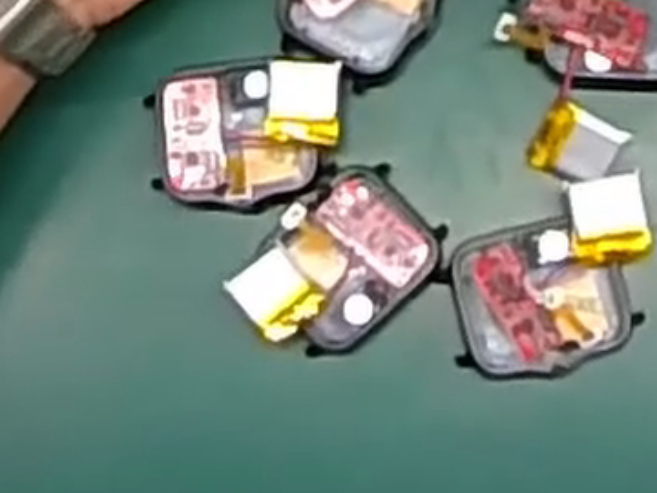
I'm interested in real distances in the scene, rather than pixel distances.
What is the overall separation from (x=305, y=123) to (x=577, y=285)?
8.3 centimetres

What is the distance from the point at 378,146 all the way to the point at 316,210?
0.027m

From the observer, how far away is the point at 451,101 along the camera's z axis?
37.8 cm

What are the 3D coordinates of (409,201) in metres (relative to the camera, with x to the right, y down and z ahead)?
(0.022, -0.012, 0.375)

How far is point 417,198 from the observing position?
0.376 m

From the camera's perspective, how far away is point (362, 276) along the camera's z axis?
369 millimetres

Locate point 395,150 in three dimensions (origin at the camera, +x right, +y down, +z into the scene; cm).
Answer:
(1.8, -2.6, 37.9)

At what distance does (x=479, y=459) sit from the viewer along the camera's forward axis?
0.369m

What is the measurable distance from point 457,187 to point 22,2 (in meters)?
0.123

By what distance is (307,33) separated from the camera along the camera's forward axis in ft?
1.238

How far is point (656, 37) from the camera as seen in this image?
36.7cm

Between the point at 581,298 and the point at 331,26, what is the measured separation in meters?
0.099

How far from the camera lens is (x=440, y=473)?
369mm

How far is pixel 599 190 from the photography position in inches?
14.13

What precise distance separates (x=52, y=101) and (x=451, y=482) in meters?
0.148

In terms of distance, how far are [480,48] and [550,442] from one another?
0.352 feet

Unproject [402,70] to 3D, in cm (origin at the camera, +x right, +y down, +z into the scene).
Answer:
(2.0, -4.8, 37.8)

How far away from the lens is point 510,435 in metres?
0.369
